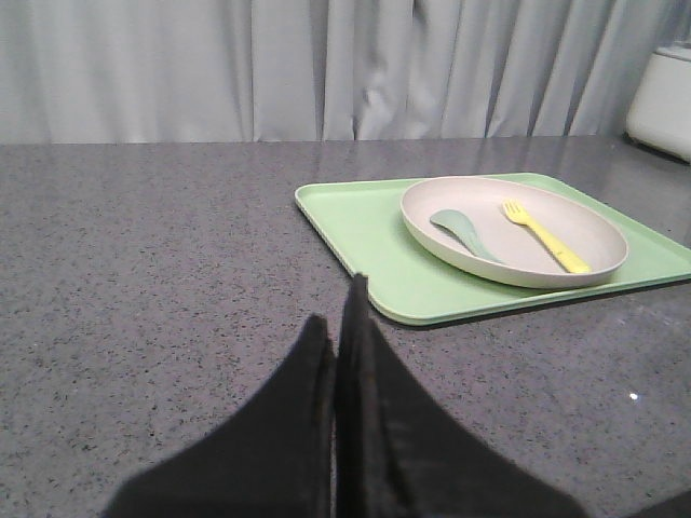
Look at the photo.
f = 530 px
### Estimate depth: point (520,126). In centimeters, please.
About 97.8 centimeters.

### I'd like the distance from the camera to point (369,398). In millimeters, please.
About 84 millimeters.

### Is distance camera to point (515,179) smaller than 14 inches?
No.

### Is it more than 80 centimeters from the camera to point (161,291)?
No.

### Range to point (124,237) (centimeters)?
About 48.9 centimeters.

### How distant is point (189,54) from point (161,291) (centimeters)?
About 40.3 centimeters.

